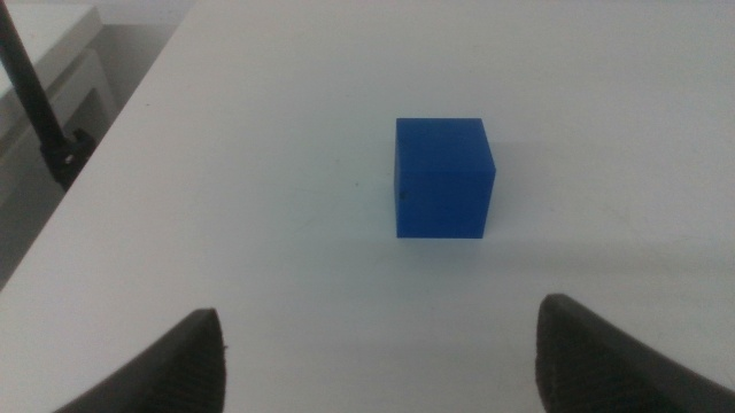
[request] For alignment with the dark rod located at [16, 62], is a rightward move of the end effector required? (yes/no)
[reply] no
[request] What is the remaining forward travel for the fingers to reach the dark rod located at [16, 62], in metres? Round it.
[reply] about 0.32 metres
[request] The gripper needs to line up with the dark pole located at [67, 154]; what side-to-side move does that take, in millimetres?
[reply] left by 262 millimetres
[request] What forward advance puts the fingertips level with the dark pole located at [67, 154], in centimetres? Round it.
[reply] about 34 centimetres
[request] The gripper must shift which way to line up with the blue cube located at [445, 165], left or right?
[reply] right
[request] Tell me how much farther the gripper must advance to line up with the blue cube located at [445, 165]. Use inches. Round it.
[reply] about 6 inches
